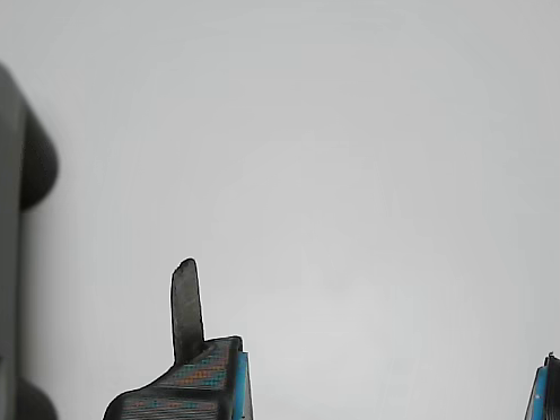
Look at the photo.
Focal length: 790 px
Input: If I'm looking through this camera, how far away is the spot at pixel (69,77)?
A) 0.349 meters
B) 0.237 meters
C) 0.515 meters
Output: A
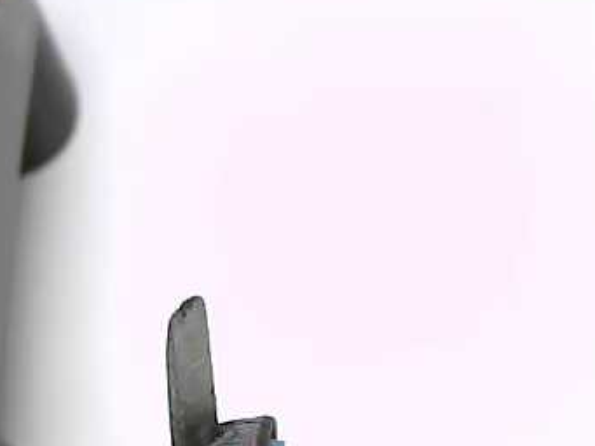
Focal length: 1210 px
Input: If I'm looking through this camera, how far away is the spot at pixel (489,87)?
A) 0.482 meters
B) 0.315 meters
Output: B
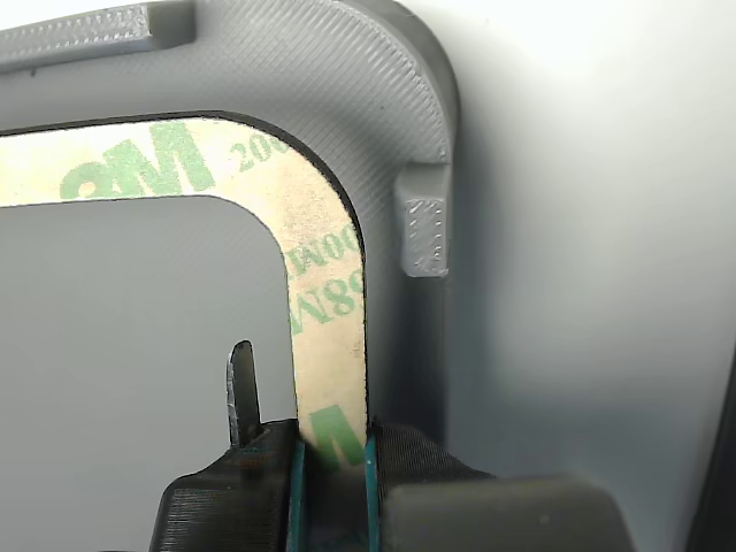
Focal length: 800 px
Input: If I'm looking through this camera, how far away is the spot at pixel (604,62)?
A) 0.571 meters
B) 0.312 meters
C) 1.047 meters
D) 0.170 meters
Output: D
